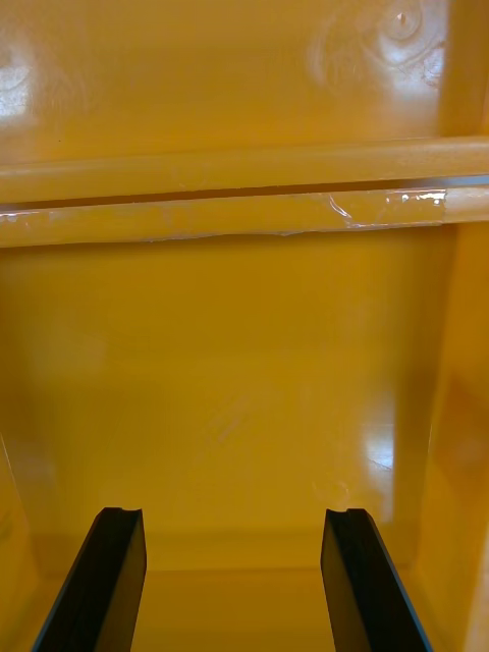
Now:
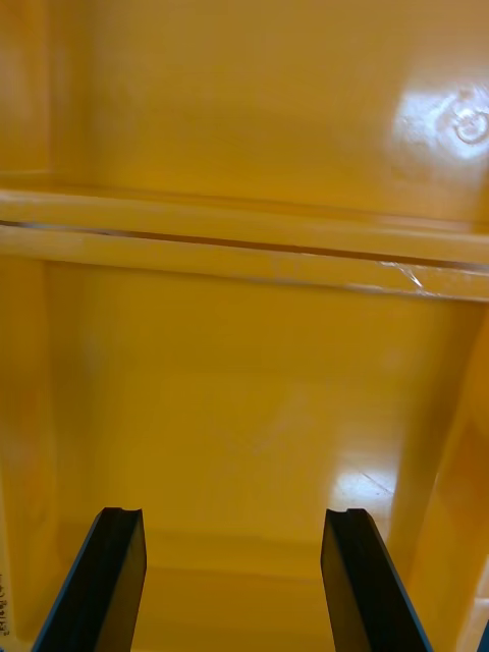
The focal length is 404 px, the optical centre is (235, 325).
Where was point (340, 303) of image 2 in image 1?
[284, 258]
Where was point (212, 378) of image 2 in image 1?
[157, 363]
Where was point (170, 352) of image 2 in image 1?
[106, 341]
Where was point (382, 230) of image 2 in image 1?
[289, 155]
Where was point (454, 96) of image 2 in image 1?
out of view
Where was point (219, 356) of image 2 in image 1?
[159, 337]
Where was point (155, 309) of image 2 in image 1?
[79, 295]
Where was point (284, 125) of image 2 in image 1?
[180, 59]
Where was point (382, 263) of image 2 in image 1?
[296, 195]
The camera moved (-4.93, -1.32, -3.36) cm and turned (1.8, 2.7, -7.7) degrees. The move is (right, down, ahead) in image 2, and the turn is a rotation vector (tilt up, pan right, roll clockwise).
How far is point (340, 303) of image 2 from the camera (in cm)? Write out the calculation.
Match in image 1: (284, 258)
Lens distortion: small
Corrected for the turn = (284, 258) rotated by (-1.8, -2.7, 7.7) degrees = (272, 277)
Disparity in x = 272 - 340 = -68 px
Pixels from centre = 272 - 235 = 37 px
Depth = (focal length * move right - pixels from centre * move ahead) / disparity = (404 * (-4.93) - 37 * (-3.36)) / (-68) = (-1991.72 - (-124.32)) / (-68) = -1867.4 / (-68) = 27.5 cm
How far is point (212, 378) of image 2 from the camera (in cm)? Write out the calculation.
Match in image 1: (157, 363)
Lens distortion: small
Corrected for the turn = (157, 363) rotated by (-1.8, -2.7, 7.7) degrees = (132, 364)
Disparity in x = 132 - 212 = -80 px
Pixels from centre = 132 - 235 = -103 px
Depth = (focal length * move right - pixels from centre * move ahead) / disparity = (404 * (-4.93) - (-103) * (-3.36)) / (-80) = (-1991.72 - 346.08) / (-80) = -2337.8 / (-80) = 29.2 cm
